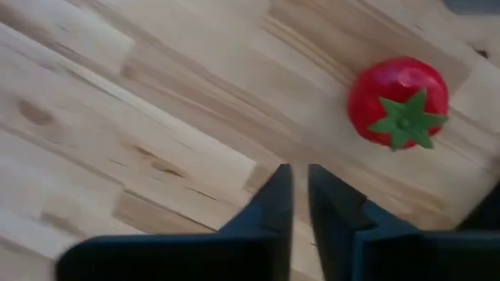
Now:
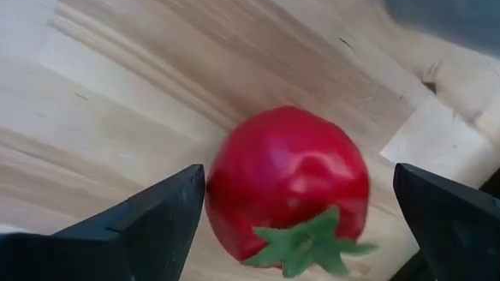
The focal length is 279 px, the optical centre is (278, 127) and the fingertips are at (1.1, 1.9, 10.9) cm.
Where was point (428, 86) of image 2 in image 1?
[480, 53]
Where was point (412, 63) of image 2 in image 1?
[466, 38]
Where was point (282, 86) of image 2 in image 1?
[378, 55]
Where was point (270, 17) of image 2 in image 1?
[370, 14]
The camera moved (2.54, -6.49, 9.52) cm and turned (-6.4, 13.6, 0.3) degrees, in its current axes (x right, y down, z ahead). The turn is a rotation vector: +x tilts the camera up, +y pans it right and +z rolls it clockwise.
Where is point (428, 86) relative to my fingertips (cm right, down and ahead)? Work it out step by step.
In image 1: (480, 53)
Lens distortion: small
Without the rotation = (480, 53) rotated by (6.4, -13.6, -0.3) degrees = (397, 29)
Disparity in y = 29 - 86 = -57 px
Pixels from centre = 29 - 127 = -98 px
Depth = (focal length · move down - pixels from centre · move ahead) / disparity = (279 · (-6.49) - (-98) · 9.52) / (-57) = (-1810.71 - (-932.96)) / (-57) = -877.75 / (-57) = 15.4 cm
Right of the camera = (x - centre x) · depth / focal length = (428 - 278) · 15.4 / 279 = 8.3 cm
Down from the camera = (y - centre y) · depth / focal length = (86 - 127) · 15.4 / 279 = -2.3 cm
Offset = (right, down, depth) - fingertips = (8.3, -2.3, 15.4) - (1.1, 1.9, 10.9) = (7.2, -4.2, 4.5) cm
Between the fingers? no
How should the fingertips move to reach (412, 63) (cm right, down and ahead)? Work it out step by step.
In image 1: (466, 38)
Lens distortion: small
Without the rotation = (466, 38) rotated by (6.4, -13.6, -0.3) degrees = (386, 14)
Disparity in y = 14 - 63 = -49 px
Pixels from centre = 14 - 127 = -113 px
Depth = (focal length · move down - pixels from centre · move ahead) / disparity = (279 · (-6.49) - (-113) · 9.52) / (-49) = (-1810.71 - (-1075.76)) / (-49) = -734.95 / (-49) = 15.0 cm
Right of the camera = (x - centre x) · depth / focal length = (412 - 278) · 15.0 / 279 = 7.2 cm
Down from the camera = (y - centre y) · depth / focal length = (63 - 127) · 15.0 / 279 = -3.4 cm
Offset = (right, down, depth) - fingertips = (7.2, -3.4, 15.0) - (1.1, 1.9, 10.9) = (6.1, -5.3, 4.1) cm
Between the fingers? no
